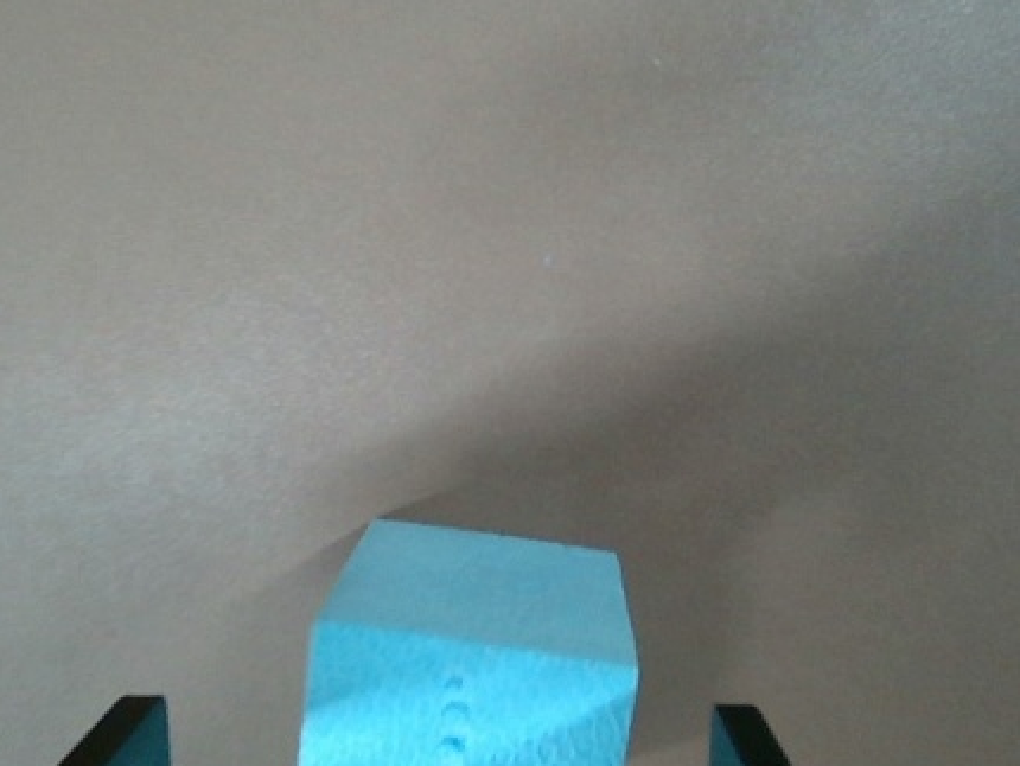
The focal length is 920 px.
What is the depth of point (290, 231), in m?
0.214
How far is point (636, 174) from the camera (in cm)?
20.7
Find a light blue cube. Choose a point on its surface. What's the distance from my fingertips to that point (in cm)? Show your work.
Where the fingertips would meet: at (440, 751), depth ≈ 16.4 cm
Light blue cube: at (473, 679), depth ≈ 16.4 cm
Forward = object depth - fingertip depth = 16.4 - 16.4 = 0.0 cm
Right of the fingertips ≈ 0.6 cm
Down from the fingertips ≈ -1.3 cm
Distance = sqrt(forward^2 + right^2 + down^2) = sqrt(0.0^2 + 0.6^2 + (-1.3)^2) = 1.4 cm
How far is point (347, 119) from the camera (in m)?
0.209
